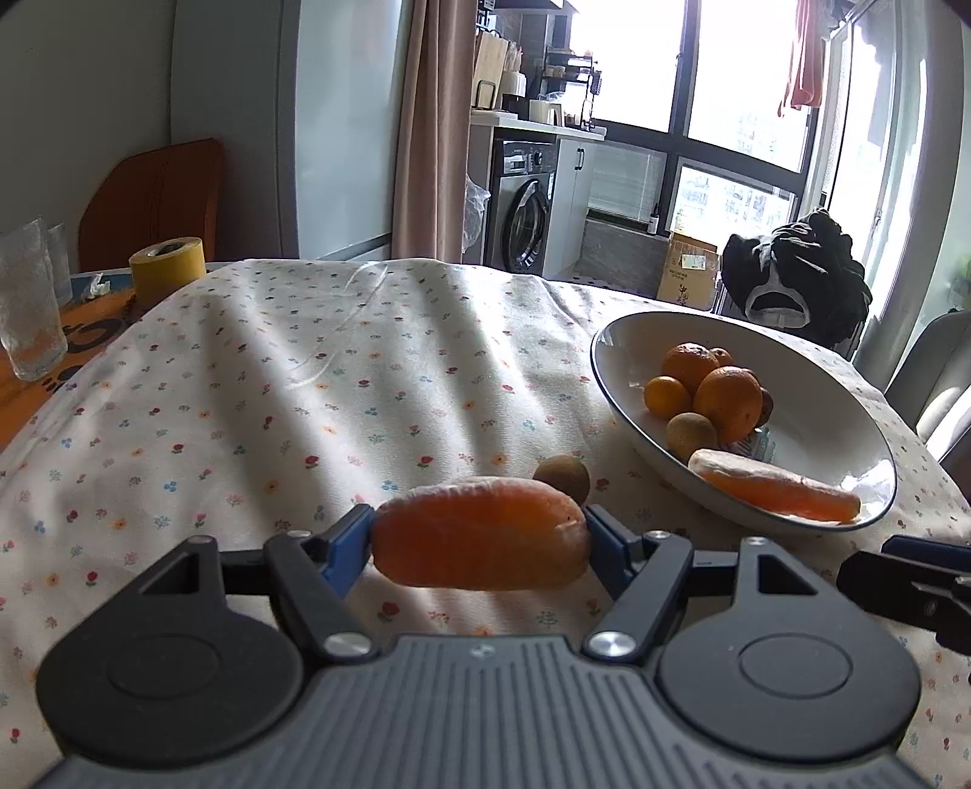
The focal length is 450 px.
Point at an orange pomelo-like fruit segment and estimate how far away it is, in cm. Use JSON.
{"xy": [480, 535], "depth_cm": 12.4}
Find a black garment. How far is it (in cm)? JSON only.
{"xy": [801, 274], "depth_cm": 87.3}
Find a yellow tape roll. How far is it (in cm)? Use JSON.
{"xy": [167, 267], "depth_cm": 32.9}
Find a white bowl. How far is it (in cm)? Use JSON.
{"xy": [838, 395], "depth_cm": 24.0}
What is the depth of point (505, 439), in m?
0.225
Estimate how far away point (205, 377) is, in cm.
25.1
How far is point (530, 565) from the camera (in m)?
0.121
